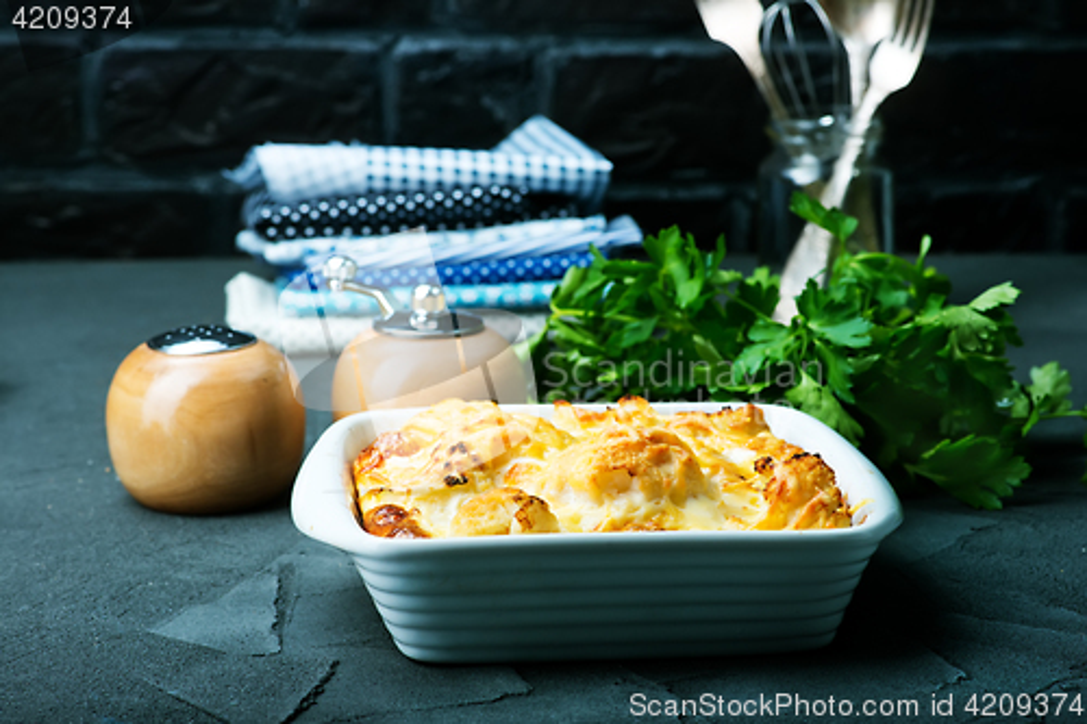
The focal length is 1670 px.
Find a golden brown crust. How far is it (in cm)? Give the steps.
Location: (590, 472)
Endpoints: (355, 472), (833, 477)
Apparent span = sqrt((833 - 355)^2 + (477 - 472)^2) = 478 px
Physical span: about 17.4 cm
Distance from the camera = focal length * physical span / apparent span = 1670 * 17.4 / 478 = 60.8 cm
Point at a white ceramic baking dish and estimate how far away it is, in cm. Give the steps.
Location: (605, 568)
Endpoints: (296, 525), (861, 568)
Apparent span = sqrt((861 - 296)^2 + (568 - 525)^2) = 567 px
Physical span: about 19.5 cm
Distance from the camera = focal length * physical span / apparent span = 1670 * 19.5 / 567 = 57.4 cm
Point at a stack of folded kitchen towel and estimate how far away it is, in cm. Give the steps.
Location: (422, 225)
Endpoints: (240, 242), (631, 220)
Apparent span = sqrt((631 - 240)^2 + (242 - 220)^2) = 392 px
Physical span: about 21.9 cm
Distance from the camera = focal length * physical span / apparent span = 1670 * 21.9 / 392 = 93.3 cm
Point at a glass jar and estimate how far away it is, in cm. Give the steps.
Location: (811, 177)
Endpoints: (759, 185), (892, 185)
Apparent span = 892 - 759 = 133 px
Physical span: about 7.0 cm
Distance from the camera = focal length * physical span / apparent span = 1670 * 7.0 / 133 = 87.9 cm
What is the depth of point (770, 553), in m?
0.568
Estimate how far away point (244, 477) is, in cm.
69.5
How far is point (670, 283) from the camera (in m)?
0.739
